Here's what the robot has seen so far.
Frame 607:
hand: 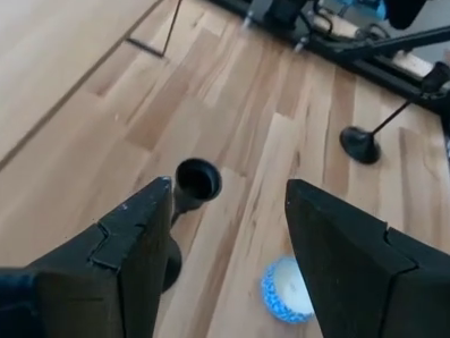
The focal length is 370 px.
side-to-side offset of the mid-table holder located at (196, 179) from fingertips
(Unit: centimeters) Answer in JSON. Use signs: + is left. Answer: {"left_cm": 1}
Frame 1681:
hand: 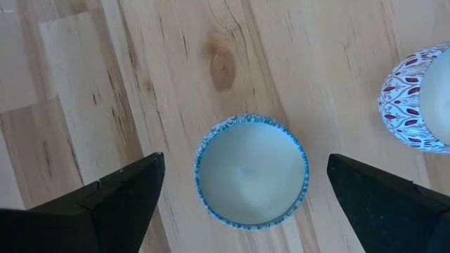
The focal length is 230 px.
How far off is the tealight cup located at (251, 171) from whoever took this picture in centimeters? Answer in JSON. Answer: {"answer_cm": 13}
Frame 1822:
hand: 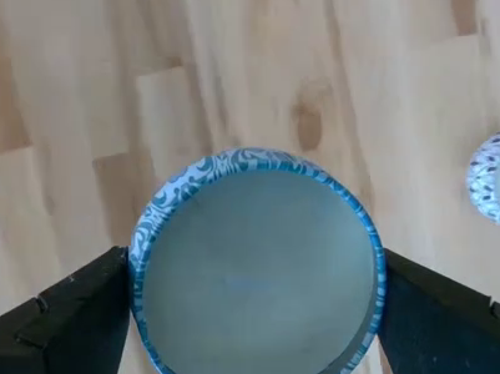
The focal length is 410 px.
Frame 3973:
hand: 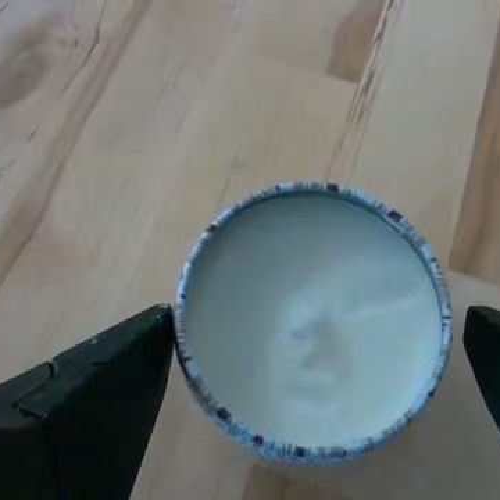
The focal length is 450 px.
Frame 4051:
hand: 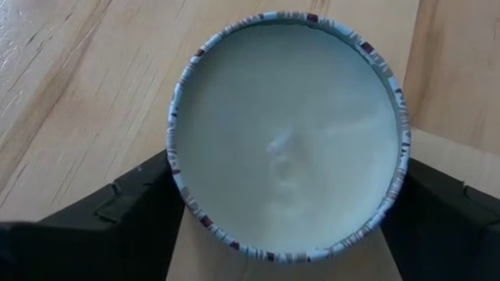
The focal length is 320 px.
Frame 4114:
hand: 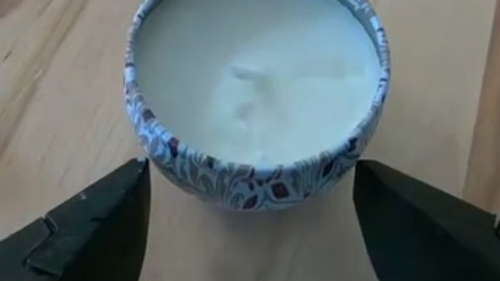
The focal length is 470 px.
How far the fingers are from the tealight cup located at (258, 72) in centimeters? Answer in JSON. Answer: {"answer_cm": 3}
